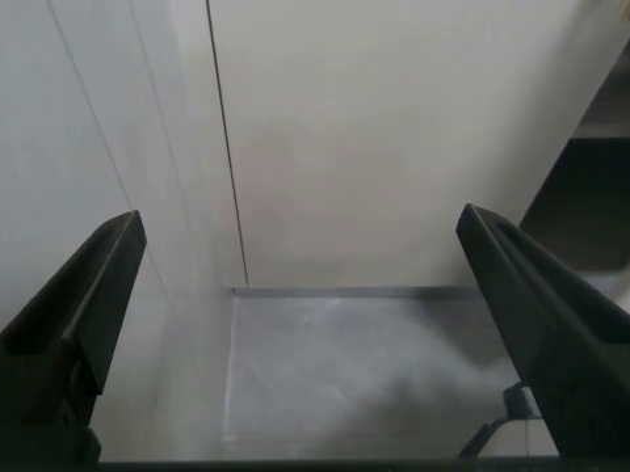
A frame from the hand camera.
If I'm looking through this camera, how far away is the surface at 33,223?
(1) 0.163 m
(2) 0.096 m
(1) 0.163 m
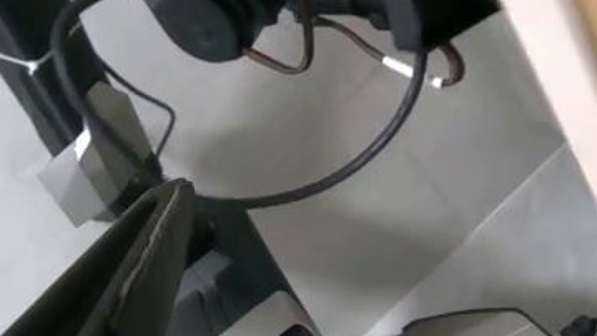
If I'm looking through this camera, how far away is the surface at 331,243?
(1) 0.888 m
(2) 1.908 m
(1) 0.888 m
